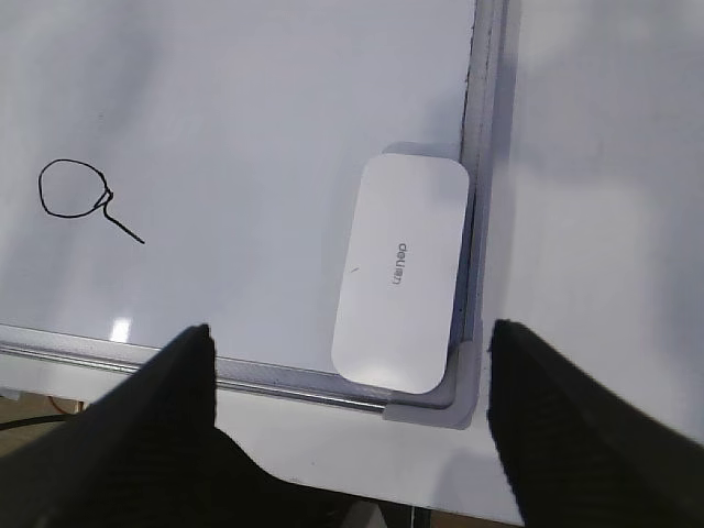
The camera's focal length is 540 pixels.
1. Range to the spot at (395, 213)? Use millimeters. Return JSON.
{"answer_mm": 299}
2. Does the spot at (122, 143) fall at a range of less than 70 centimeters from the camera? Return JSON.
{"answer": true}
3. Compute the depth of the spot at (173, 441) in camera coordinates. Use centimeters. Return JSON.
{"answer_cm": 9.7}
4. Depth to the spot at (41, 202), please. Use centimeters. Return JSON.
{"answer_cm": 37.1}
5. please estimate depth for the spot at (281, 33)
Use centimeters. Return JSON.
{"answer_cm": 37.2}
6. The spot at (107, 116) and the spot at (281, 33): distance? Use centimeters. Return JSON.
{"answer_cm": 13.4}
